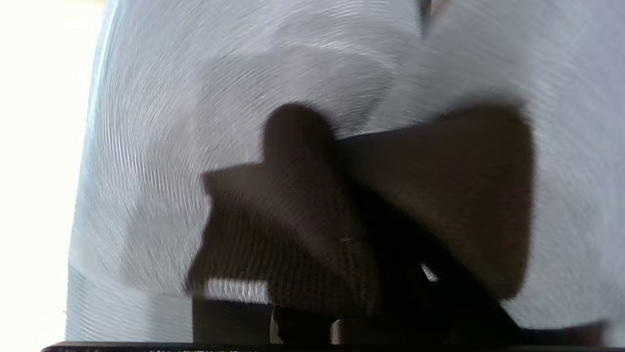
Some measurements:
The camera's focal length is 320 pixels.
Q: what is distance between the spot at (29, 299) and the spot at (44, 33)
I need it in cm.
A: 10.3
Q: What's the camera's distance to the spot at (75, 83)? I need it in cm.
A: 11.7
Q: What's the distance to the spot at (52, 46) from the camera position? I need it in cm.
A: 11.5
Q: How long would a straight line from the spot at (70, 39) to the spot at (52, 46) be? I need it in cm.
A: 0.7
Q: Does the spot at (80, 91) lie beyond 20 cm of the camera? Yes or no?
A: no
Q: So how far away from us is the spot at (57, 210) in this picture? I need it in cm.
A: 12.2
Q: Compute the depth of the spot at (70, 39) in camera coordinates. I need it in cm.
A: 11.5
